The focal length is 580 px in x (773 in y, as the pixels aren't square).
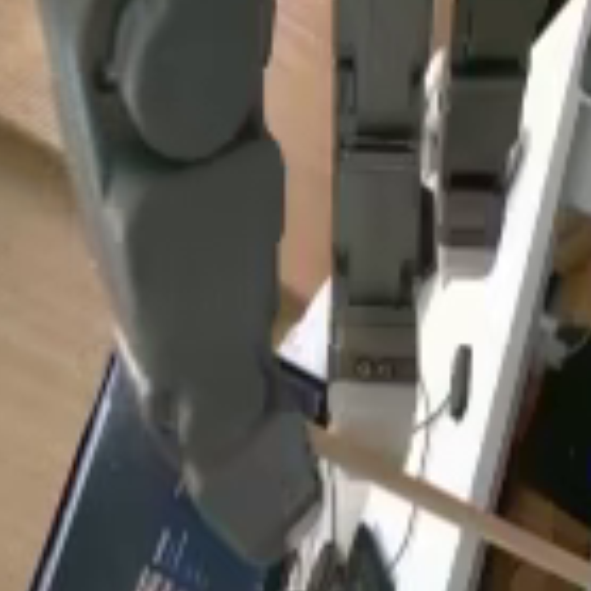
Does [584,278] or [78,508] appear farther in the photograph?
[584,278]

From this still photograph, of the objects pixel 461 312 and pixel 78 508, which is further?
pixel 78 508

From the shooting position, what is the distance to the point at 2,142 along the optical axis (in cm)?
263.4

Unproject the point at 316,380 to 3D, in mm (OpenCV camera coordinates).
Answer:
(33, 93, 858)

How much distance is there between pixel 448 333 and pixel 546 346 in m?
0.370

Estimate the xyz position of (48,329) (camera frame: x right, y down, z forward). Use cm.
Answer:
(-104.2, 10.7, 259.4)

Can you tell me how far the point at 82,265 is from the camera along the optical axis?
2634 mm

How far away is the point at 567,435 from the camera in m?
0.837

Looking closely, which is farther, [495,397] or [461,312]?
[461,312]

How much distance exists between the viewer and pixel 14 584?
2479 millimetres

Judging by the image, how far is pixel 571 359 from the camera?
2.892 ft

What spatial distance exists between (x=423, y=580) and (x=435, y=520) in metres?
0.044

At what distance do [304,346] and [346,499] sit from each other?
0.197 m

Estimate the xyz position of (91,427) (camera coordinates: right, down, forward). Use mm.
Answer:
(-294, 144, 883)

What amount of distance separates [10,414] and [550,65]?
2.472 m

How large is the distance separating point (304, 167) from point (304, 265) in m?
0.342

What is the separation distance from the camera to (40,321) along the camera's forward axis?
259.4cm

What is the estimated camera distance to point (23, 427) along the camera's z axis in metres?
2.545

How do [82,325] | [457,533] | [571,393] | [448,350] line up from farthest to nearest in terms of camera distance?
[82,325]
[571,393]
[448,350]
[457,533]

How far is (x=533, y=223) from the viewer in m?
0.553

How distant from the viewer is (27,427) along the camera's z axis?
2546 mm

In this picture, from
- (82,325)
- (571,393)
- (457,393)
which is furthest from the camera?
(82,325)

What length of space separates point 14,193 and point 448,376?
2440 mm
